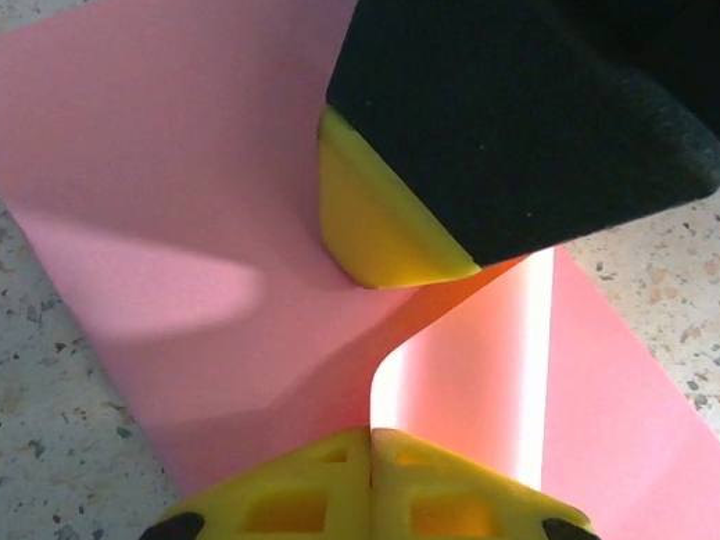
Please tell me the depth of the paper at column 157, row 179 as seen from the camera.
[A] 125 mm
[B] 211 mm
A
What's the depth of pixel column 390, row 221 in this frame?
[A] 29 mm
[B] 59 mm
[C] 41 mm
[D] 86 mm
D
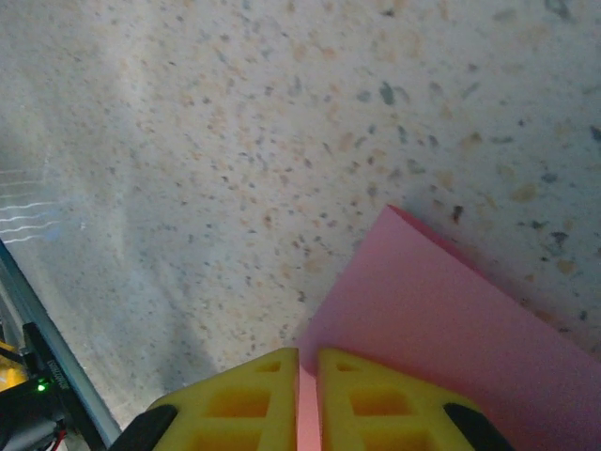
Please tell me the depth of the paper plane at column 441, row 319 as seen from the camera.
[A] 40 mm
[B] 73 mm
B
What's the depth of pixel column 0, row 318 in this frame?
[A] 284 mm
[B] 557 mm
B
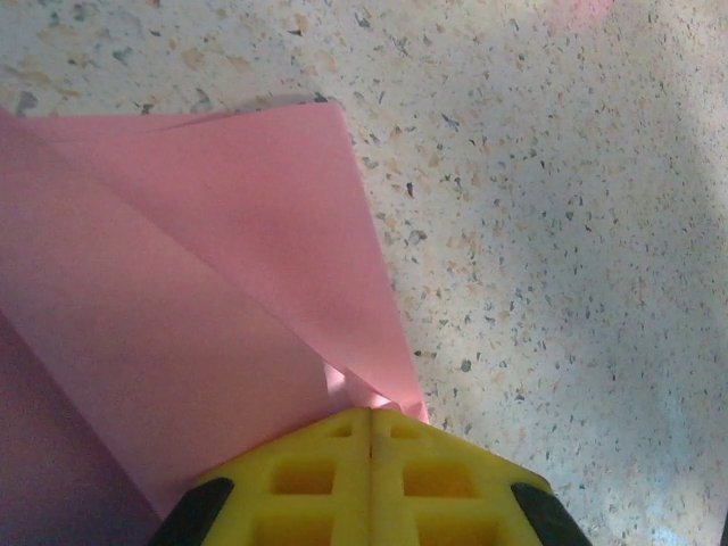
Please tell me the depth of the paper plane at column 206, row 286 as seen from the camera.
[A] 170 mm
[B] 36 mm
[C] 17 mm
[D] 79 mm
D
What's the depth of pixel column 582, row 330 in this frame?
[A] 80 mm
[B] 150 mm
B
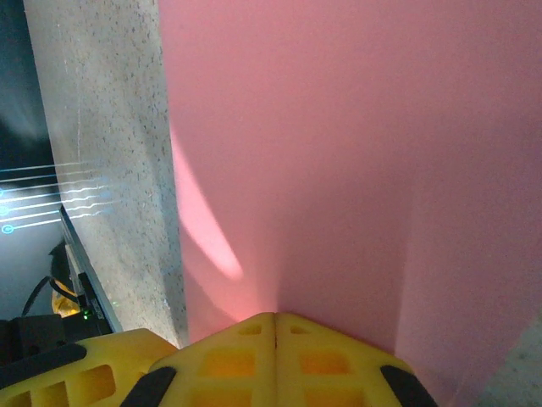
Please tell me the depth of the paper at column 322, row 153 as seen from the camera.
[A] 75 mm
[B] 121 mm
A
What's the depth of pixel column 47, row 87 in this frame?
[A] 144 mm
[B] 442 mm
[C] 252 mm
[D] 773 mm
B
